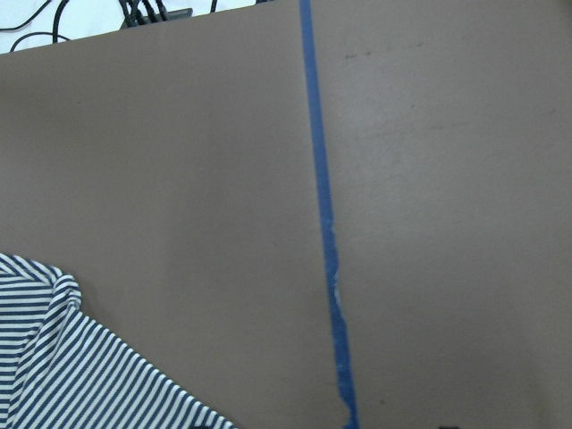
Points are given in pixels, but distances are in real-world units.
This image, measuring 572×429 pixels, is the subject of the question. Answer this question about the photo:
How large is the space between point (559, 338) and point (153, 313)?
0.268m

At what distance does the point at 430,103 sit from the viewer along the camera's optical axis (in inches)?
12.65

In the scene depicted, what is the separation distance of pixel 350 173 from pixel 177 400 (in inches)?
7.84

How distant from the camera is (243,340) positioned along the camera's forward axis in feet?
0.928

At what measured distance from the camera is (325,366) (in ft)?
0.881

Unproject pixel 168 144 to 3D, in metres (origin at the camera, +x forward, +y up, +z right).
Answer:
(0.349, 0.058, -0.100)

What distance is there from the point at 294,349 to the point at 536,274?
164 millimetres

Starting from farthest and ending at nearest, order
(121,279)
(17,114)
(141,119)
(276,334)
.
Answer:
(17,114)
(141,119)
(121,279)
(276,334)

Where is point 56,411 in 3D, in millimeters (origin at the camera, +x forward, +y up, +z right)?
(280, -135, -157)

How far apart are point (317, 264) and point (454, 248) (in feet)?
0.307

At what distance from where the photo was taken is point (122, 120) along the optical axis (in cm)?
36.6

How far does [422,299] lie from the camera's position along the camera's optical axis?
0.273 m

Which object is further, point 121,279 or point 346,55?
point 346,55

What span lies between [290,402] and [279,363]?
0.025 m

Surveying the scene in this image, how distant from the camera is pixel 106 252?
324 mm

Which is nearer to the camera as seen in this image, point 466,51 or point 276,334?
point 276,334

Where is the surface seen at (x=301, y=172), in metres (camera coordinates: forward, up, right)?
(0.319, 0.031, 0.011)

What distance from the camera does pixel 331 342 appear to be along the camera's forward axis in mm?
273

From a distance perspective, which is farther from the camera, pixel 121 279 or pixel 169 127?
pixel 169 127

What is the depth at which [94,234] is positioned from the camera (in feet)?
1.087

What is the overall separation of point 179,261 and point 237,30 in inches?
8.57

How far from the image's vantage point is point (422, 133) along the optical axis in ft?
1.029

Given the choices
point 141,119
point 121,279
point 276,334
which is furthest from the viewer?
point 141,119
